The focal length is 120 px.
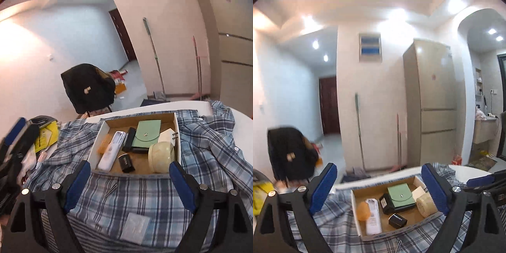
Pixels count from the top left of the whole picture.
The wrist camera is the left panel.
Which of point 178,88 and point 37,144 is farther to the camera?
point 178,88

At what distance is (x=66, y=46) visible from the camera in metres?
1.684

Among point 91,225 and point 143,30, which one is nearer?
point 91,225

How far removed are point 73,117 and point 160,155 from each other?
6.910 feet

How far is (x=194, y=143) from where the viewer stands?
0.281 meters

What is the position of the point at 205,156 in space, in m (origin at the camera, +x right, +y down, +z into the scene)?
(0.186, 0.070, 0.231)

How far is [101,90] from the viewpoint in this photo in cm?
141.2

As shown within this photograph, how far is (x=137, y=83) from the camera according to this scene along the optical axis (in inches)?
94.16

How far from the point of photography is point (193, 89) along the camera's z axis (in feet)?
4.566

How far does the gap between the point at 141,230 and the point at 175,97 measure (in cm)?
169.5

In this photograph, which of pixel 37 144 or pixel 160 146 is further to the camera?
pixel 37 144

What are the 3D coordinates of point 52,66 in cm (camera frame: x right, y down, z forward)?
(-123.0, -99.8, 151.9)

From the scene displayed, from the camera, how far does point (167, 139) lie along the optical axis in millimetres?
281

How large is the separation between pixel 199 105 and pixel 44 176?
658 millimetres

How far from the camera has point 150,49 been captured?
4.036 feet

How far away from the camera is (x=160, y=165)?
222 mm

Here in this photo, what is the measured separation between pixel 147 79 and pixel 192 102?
4.263 feet
